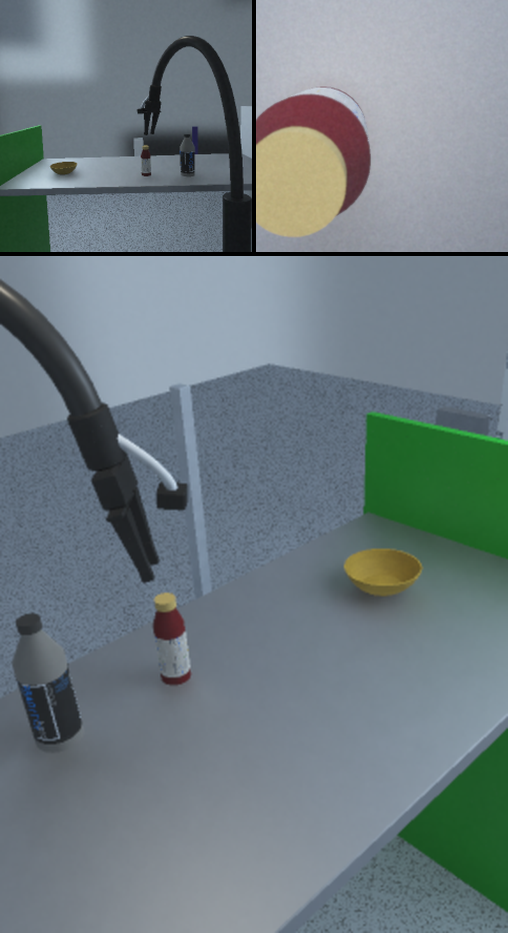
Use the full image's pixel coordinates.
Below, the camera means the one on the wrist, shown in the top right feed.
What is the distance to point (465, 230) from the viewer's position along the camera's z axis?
297mm

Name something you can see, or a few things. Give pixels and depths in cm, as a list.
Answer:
- bottle (305, 161): 15.0 cm

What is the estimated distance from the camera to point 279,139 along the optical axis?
14.9 centimetres

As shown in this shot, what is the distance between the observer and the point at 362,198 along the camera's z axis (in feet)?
0.961

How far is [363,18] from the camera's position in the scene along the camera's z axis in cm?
28.3

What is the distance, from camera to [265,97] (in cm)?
28.5
